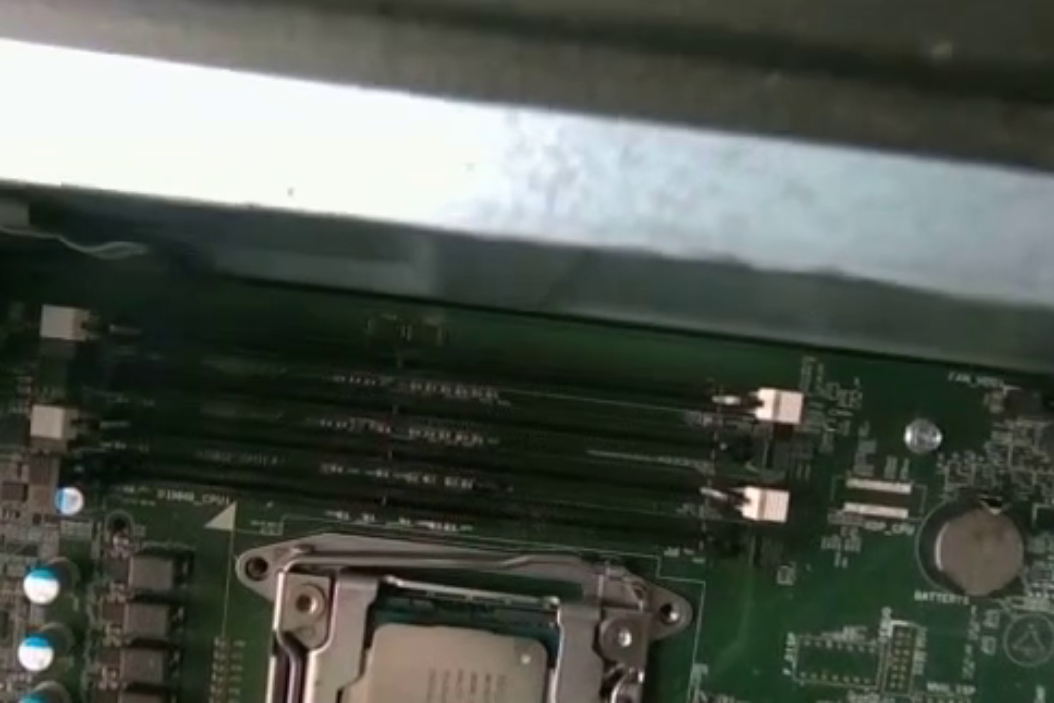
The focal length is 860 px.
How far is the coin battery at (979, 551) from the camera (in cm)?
19.8
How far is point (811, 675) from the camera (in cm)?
20.0
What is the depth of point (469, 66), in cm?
4.4
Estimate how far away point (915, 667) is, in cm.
20.0
